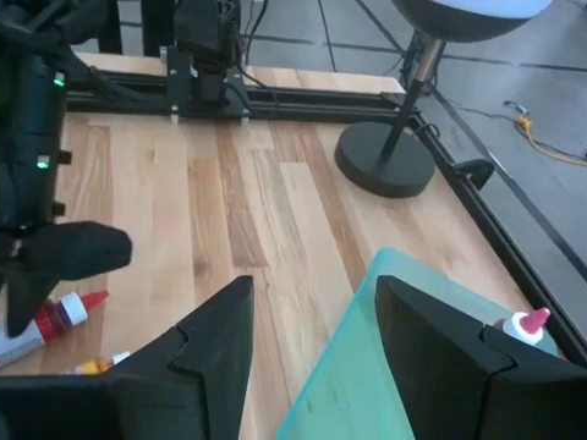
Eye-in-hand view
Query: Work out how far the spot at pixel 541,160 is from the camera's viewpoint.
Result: 247.5 centimetres from the camera.
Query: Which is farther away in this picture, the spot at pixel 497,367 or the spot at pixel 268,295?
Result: I think the spot at pixel 268,295.
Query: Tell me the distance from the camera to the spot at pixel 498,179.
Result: Somewhere near 224.8 centimetres.
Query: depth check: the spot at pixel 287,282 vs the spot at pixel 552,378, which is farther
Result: It would be the spot at pixel 287,282.
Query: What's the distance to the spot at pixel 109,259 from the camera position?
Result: Roughly 28.1 centimetres from the viewpoint.
